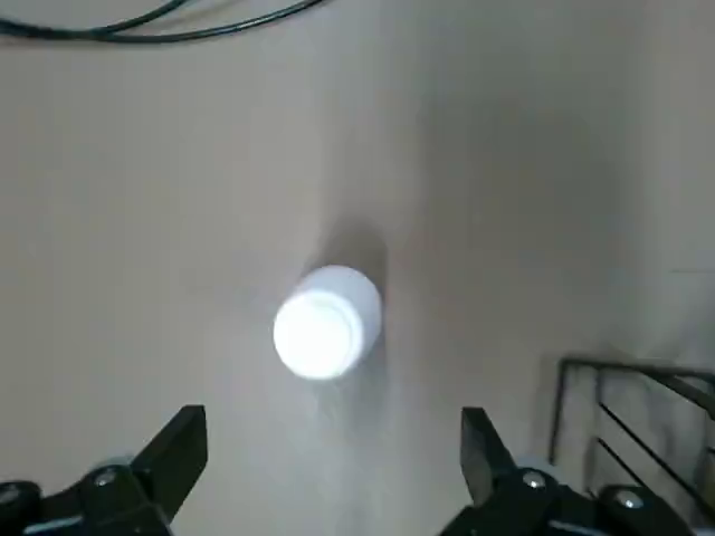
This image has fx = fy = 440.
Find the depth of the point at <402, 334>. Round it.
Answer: 34 cm.
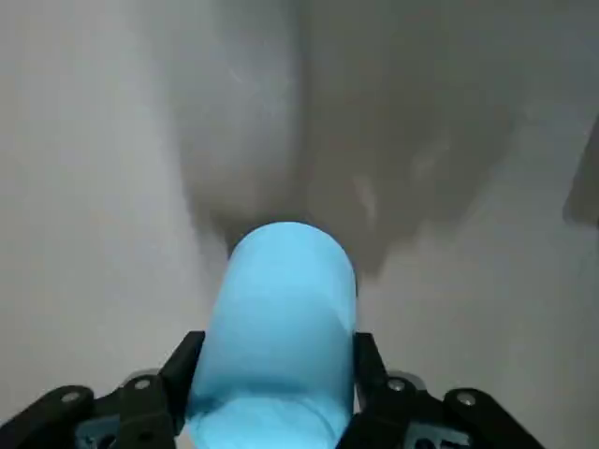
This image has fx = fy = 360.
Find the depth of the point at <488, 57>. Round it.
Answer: 15 cm.
